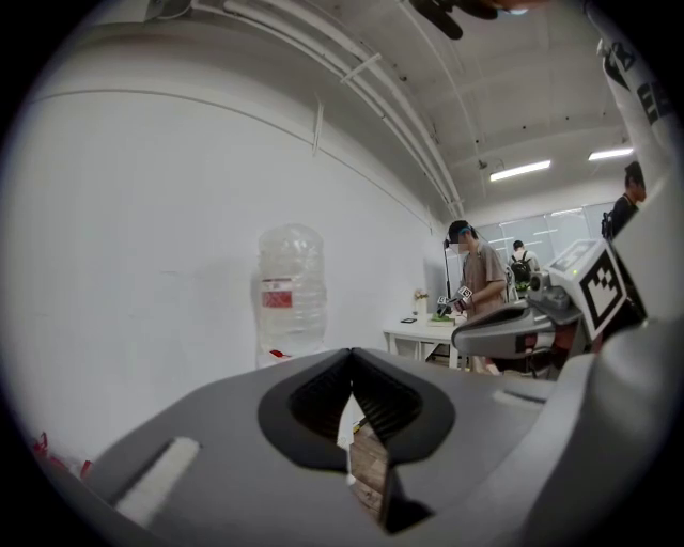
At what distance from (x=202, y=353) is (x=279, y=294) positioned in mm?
396

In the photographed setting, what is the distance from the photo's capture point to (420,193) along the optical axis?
257.6 cm

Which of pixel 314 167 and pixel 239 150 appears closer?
pixel 239 150

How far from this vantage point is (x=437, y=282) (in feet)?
8.19

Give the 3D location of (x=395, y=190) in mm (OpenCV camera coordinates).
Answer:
(661, -1000, 1795)

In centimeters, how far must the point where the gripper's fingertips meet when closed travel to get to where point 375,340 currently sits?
115.5

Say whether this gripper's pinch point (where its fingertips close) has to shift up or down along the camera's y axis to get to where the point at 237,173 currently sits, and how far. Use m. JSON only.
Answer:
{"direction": "up", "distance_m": 0.517}

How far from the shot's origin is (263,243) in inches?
20.55

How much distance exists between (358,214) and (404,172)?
170.6 centimetres

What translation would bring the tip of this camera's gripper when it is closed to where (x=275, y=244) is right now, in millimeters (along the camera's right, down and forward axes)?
(-230, -145, 393)

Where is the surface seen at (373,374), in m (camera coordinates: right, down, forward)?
(0.018, 0.059, 0.082)

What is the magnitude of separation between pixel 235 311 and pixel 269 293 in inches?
8.33

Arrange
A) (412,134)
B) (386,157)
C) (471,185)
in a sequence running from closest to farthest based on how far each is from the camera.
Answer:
(412,134)
(386,157)
(471,185)

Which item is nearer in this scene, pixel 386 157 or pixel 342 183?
pixel 342 183

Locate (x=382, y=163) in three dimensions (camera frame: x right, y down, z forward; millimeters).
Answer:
(475, -1288, 1672)

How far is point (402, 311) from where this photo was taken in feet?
4.83

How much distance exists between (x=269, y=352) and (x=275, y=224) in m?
0.56

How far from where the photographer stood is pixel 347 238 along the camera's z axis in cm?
106.9

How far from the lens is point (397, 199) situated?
1757mm

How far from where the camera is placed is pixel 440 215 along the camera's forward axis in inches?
139.15

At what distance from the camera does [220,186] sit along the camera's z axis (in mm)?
553

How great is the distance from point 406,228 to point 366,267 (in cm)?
101.9

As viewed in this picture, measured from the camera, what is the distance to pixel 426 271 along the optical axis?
213.6 cm

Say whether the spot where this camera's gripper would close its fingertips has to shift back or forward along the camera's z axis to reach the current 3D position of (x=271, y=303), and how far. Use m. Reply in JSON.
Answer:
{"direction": "forward", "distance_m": 0.386}

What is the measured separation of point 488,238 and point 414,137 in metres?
2.85

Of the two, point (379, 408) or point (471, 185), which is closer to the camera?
point (379, 408)

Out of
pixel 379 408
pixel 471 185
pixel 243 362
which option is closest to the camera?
pixel 379 408
